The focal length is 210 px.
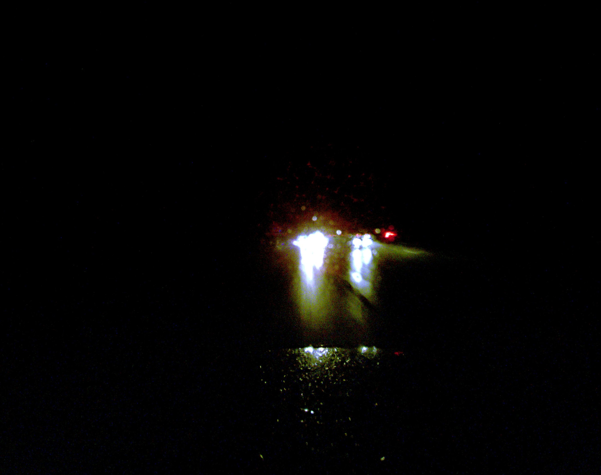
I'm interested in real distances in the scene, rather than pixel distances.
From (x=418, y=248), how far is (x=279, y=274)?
14.5 metres

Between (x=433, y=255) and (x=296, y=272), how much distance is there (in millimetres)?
11240

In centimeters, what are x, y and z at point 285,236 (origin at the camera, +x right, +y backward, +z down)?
(-501, -6596, -114)

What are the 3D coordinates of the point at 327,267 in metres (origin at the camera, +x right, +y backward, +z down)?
(1.36, -11.16, 1.45)

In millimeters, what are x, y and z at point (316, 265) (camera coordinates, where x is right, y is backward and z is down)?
(782, -11447, 1406)

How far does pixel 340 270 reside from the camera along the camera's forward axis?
975 cm

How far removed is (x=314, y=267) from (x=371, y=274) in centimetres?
317

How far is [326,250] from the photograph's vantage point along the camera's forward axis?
74.3ft

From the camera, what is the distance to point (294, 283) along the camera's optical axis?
7.50 metres

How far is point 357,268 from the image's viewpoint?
10386mm

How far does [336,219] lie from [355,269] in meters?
7.83

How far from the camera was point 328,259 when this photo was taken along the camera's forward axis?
569 inches

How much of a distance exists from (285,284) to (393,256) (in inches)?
436

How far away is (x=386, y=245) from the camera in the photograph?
81.3 feet

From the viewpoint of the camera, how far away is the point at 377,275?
8.54 meters

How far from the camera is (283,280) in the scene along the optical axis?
26.8ft

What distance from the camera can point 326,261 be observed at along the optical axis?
43.6 ft
